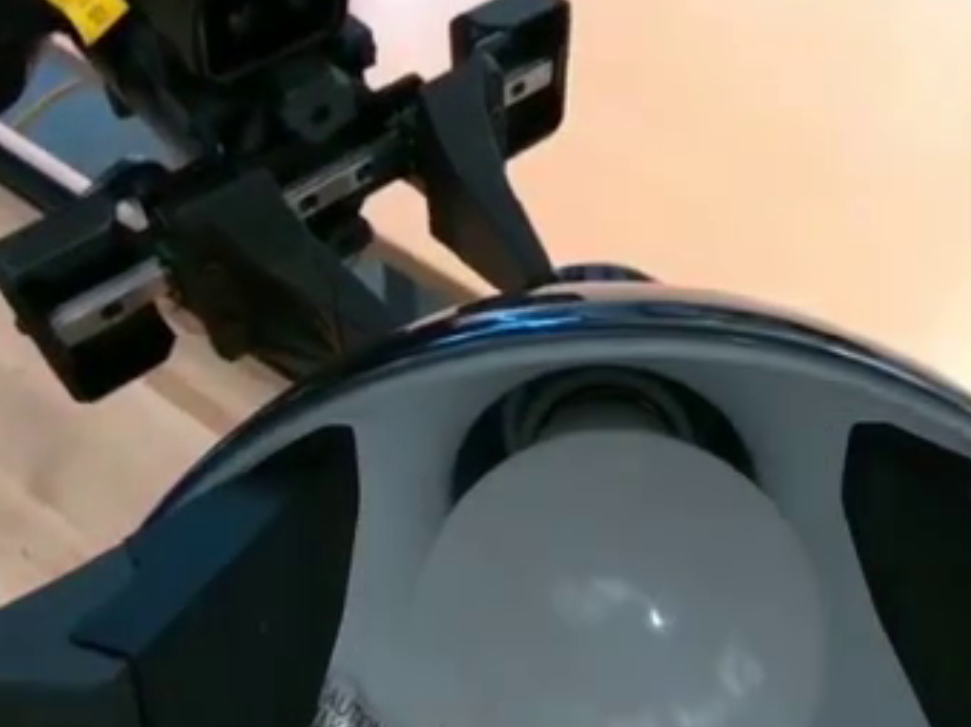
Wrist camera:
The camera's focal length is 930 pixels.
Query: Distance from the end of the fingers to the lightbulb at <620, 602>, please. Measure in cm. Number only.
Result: 3.1
